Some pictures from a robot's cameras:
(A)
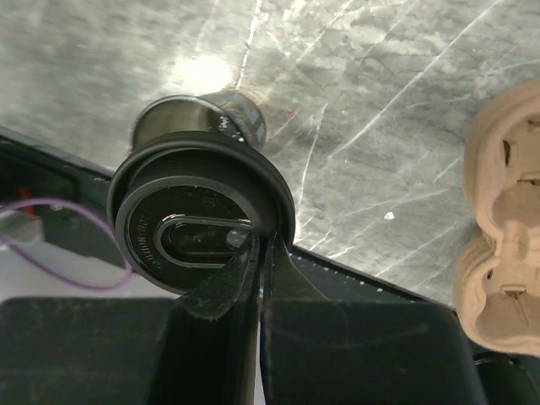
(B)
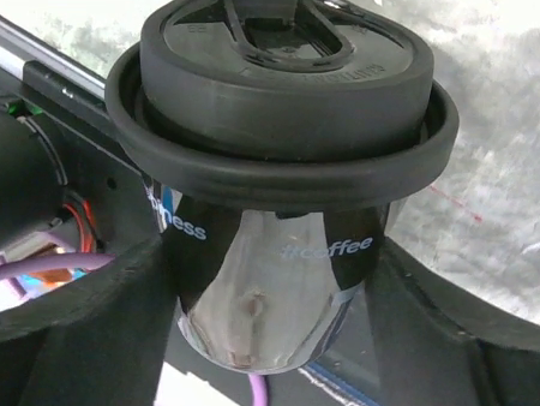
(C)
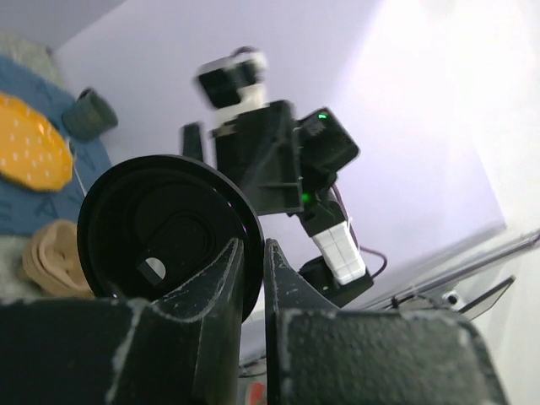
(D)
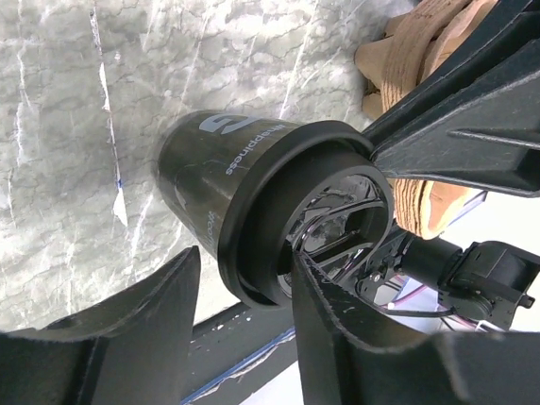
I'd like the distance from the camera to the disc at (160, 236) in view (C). 16.8 centimetres
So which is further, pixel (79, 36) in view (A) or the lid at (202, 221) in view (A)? Pixel (79, 36) in view (A)
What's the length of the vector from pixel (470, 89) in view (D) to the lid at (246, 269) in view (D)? 11.6 centimetres
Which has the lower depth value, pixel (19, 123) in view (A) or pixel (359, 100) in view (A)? Pixel (359, 100) in view (A)
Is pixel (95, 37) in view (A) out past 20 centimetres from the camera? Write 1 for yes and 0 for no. 1
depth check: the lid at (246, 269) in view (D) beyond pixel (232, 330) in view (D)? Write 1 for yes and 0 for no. 0
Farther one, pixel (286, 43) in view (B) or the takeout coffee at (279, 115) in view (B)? Pixel (286, 43) in view (B)
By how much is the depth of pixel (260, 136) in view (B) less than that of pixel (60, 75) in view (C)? 76.5 centimetres
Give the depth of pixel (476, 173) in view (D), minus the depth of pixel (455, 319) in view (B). 9.4 centimetres
